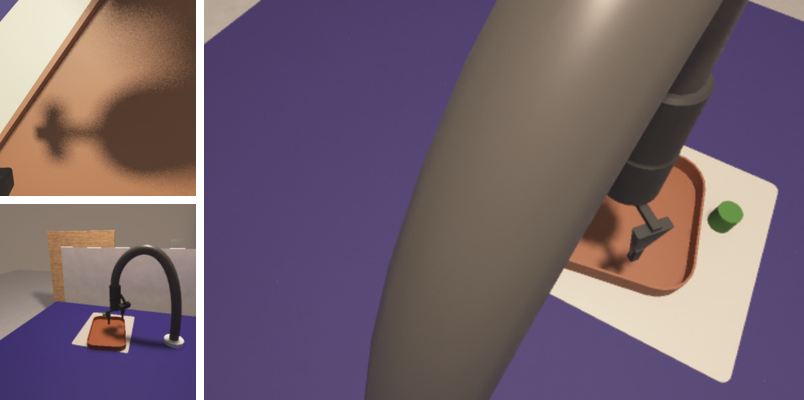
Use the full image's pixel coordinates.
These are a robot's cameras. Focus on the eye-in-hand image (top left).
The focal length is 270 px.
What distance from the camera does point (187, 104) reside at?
15.6cm

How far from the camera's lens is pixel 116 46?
0.149 metres

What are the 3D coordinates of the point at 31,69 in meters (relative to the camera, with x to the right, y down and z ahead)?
(-0.039, -0.017, 0.161)

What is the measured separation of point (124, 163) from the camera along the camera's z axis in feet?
0.562

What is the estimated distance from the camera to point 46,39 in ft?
0.507

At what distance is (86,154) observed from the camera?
0.564 feet

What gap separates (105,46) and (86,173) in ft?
0.270

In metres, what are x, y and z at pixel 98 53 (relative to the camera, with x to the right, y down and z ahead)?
(0.000, -0.025, 0.151)

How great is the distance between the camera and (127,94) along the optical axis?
0.157 m

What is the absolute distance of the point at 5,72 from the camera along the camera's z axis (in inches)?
6.41

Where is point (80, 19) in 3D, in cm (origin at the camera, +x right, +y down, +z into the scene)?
(-0.8, -3.6, 12.5)

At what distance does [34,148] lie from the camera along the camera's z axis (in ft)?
0.570

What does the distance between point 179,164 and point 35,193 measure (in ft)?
0.320

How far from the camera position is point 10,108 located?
0.170m
